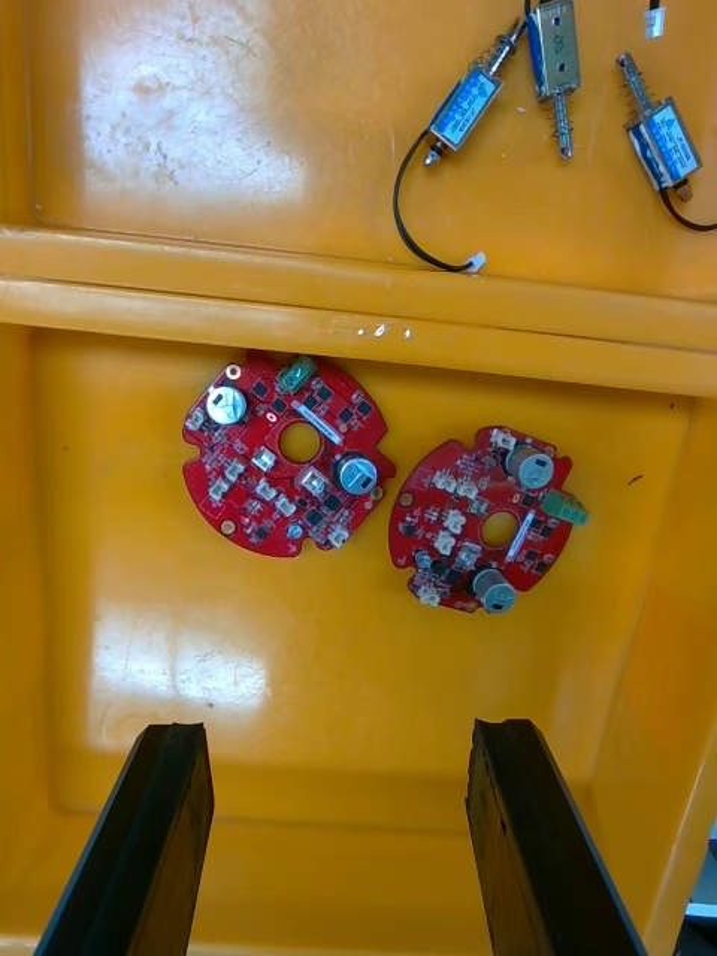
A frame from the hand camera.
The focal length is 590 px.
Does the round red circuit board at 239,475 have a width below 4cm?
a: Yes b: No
b
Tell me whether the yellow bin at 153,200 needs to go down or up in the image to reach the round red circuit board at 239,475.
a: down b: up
a
